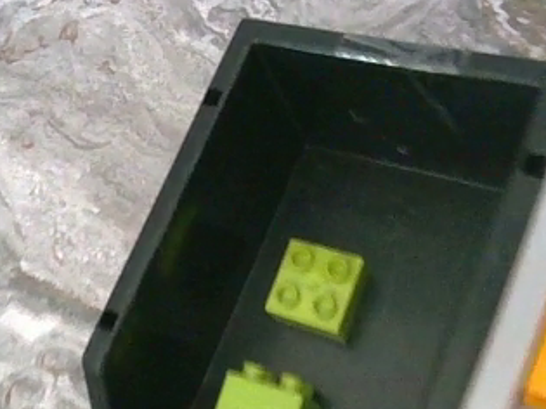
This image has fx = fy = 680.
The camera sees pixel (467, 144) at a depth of 10.5 in.
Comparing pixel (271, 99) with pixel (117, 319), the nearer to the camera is pixel (117, 319).
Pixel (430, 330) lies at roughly 10.7 in from the camera.
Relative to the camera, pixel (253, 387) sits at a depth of 9.8 in.
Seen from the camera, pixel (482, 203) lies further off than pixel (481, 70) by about 2.4 in.
